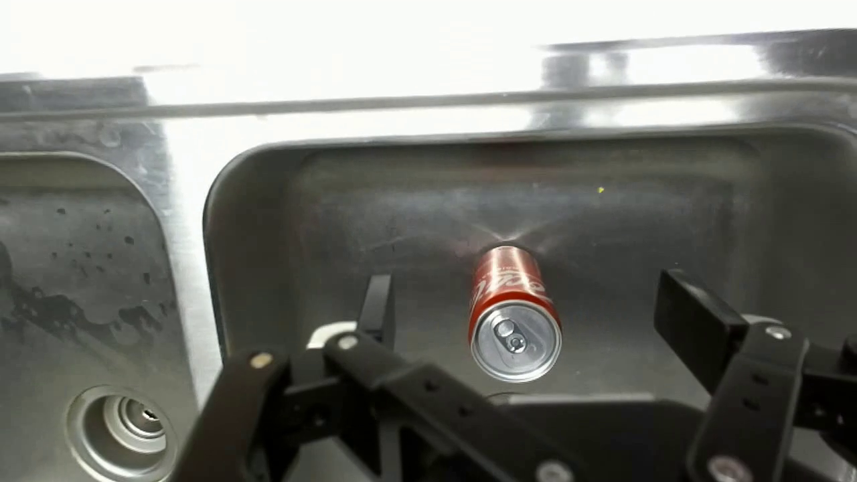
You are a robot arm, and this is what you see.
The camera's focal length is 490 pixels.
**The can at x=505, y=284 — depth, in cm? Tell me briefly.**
The can at x=505, y=284 appears at a camera distance of 30.5 cm.

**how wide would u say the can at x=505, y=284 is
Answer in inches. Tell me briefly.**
For the can at x=505, y=284, the width is 2.0 in.

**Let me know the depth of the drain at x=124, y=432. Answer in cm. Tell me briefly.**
The drain at x=124, y=432 sits 48.1 cm from the camera.

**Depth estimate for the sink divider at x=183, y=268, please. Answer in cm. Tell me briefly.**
Along the camera's viewing axis, the sink divider at x=183, y=268 is 27.4 cm out.

